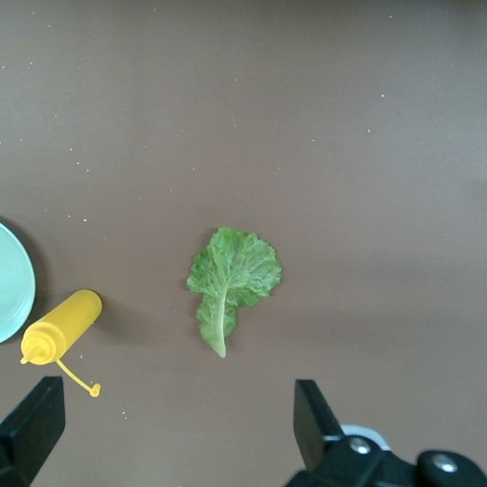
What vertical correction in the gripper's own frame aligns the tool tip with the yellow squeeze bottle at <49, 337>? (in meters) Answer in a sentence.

For the arm to point straight at the yellow squeeze bottle at <49, 337>, its up/down shift in the tool frame is 0.065m down.

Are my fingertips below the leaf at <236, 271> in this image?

Yes.

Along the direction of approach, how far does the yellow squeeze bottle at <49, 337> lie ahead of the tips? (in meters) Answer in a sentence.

Only counting the approach direction, the yellow squeeze bottle at <49, 337> is forward of the fingertip plane by 0.241m.

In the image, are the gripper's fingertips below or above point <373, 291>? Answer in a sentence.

In the image, the gripper's fingertips are below point <373, 291>.

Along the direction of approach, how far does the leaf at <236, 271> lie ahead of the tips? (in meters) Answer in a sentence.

Only counting the approach direction, the leaf at <236, 271> is forward of the fingertip plane by 0.361m.

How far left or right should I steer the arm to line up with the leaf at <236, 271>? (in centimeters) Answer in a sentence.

For the fingers to line up with the leaf at <236, 271>, the hand should shift 5.2cm right.

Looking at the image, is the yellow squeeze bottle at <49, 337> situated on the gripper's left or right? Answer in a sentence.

With respect to the fingers, the yellow squeeze bottle at <49, 337> is located on the left.

